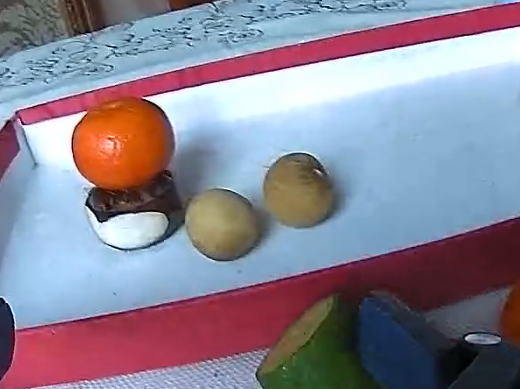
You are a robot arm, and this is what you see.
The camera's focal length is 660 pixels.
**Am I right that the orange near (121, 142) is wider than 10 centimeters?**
No

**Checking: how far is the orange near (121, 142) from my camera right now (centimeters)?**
Close to 26.2 centimeters.

